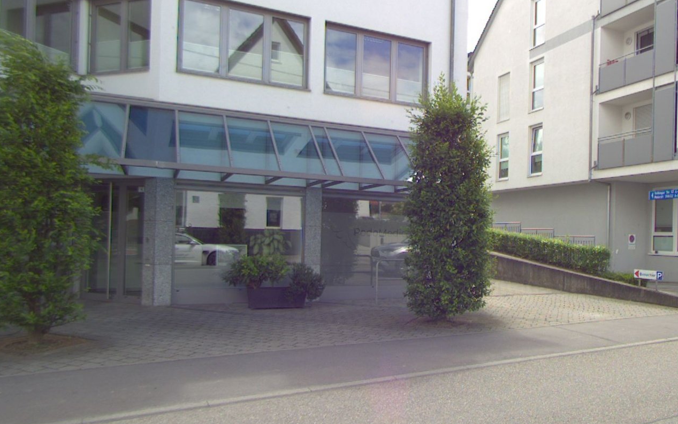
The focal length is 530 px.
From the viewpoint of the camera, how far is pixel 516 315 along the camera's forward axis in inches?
371

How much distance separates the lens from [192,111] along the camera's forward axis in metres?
11.1

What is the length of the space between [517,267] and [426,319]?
859cm

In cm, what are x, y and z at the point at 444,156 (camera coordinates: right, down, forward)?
(184, -93, 902)

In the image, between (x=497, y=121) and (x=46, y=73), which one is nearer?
(x=46, y=73)

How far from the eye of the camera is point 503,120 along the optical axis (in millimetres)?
25340

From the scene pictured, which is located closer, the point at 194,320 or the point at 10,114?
the point at 10,114

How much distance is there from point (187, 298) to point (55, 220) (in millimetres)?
4175

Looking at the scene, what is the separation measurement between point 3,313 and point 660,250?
68.7ft

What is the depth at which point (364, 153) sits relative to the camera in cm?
1205

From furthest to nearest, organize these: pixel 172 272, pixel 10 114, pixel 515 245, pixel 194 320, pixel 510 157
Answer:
1. pixel 510 157
2. pixel 515 245
3. pixel 172 272
4. pixel 194 320
5. pixel 10 114

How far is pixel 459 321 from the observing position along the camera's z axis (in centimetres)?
898

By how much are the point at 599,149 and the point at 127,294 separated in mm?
16844

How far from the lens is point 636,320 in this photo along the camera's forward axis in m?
8.93

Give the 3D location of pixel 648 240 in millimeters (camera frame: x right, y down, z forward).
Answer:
(12714, 1120, 20254)

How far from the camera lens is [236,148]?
11163 millimetres

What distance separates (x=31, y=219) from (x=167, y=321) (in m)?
2.58

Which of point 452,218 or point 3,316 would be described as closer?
point 3,316

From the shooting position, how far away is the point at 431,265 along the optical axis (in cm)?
885

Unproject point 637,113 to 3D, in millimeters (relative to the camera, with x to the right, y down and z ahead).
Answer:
(11552, -3678, 19312)

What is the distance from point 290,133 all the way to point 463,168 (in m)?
4.20

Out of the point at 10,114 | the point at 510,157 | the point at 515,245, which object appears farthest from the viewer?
the point at 510,157

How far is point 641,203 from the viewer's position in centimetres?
2041
